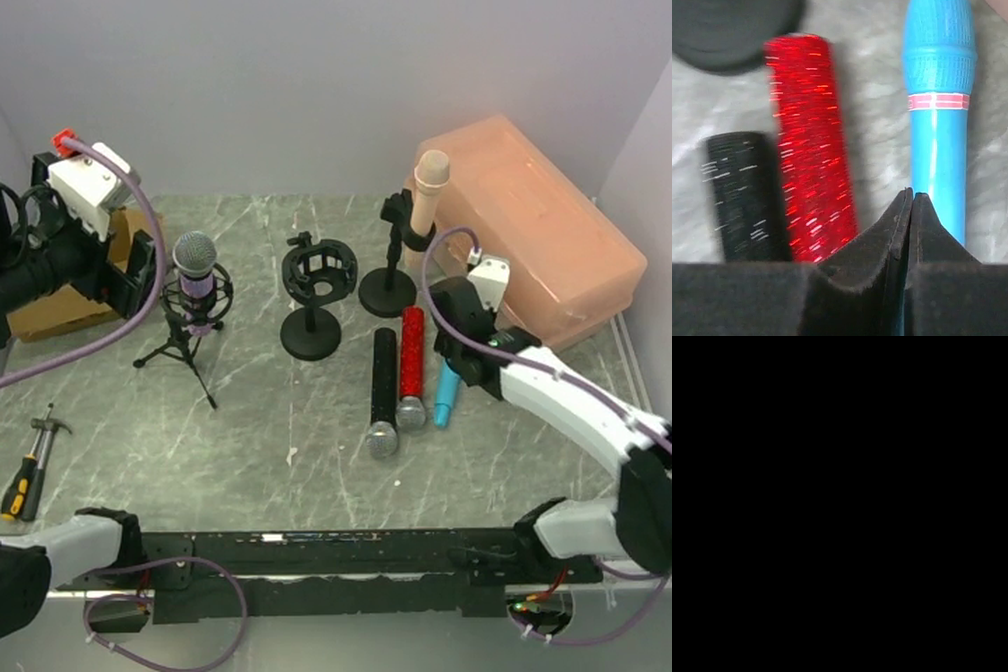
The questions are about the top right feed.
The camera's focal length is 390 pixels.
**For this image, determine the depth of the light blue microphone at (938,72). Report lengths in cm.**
Approximately 21.1 centimetres.

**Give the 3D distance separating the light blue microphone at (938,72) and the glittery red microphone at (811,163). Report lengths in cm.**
The distance is about 9.0 centimetres.

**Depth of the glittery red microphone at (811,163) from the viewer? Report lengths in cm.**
I'd say 23.4 centimetres.

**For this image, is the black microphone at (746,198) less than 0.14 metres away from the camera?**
No

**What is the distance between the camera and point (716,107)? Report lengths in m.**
It's roughly 0.289 metres from the lens.

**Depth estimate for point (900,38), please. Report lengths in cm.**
Looks like 25.6 centimetres.

